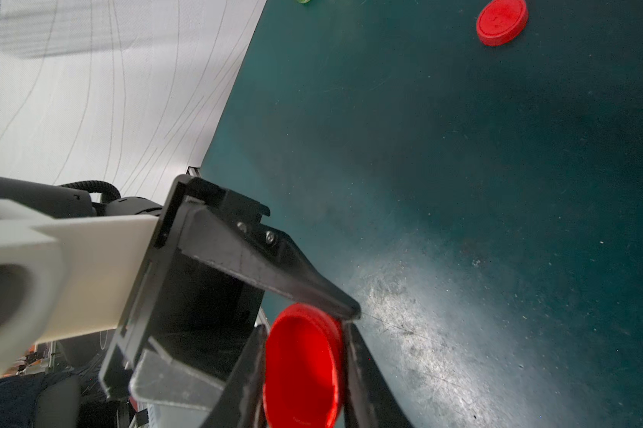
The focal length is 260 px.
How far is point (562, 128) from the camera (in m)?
0.19
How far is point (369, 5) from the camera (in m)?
0.32
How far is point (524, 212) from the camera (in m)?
0.20
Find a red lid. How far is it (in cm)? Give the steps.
Location: (504, 17)
Endpoints: (487, 5), (517, 35)
Size in pixels = √((517 − 487)² + (35 − 5)²) = 42 px
Real size ≈ 3.6 cm
Depth = focal length × real size / size in pixels = 260 × 3.6 / 42 = 22.3 cm
